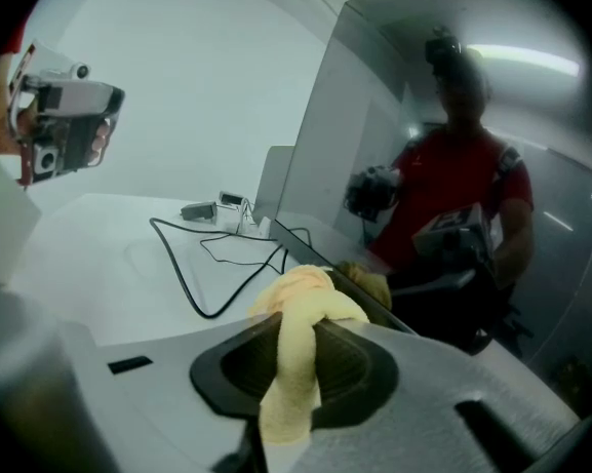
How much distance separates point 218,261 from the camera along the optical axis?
10.60 inches

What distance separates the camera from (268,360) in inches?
2.96

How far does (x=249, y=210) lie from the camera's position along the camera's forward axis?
1.771 ft

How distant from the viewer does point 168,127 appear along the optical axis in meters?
0.421

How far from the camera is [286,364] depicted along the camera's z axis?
0.077 m

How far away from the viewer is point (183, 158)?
490mm

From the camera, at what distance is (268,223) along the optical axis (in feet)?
1.344

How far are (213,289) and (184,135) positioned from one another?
621mm

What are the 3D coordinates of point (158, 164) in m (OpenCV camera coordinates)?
(-0.534, -0.281, 0.450)

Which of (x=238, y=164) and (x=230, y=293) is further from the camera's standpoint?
(x=238, y=164)

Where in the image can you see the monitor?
(428, 132)

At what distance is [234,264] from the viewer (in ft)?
0.907

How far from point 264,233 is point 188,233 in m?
0.191

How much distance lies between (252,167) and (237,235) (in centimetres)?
40.1

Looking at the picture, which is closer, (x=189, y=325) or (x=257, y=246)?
(x=189, y=325)

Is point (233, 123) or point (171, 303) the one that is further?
point (233, 123)

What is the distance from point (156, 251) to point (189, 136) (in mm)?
512

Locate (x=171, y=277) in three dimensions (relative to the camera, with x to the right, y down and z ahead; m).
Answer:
(-0.187, 0.062, 0.192)
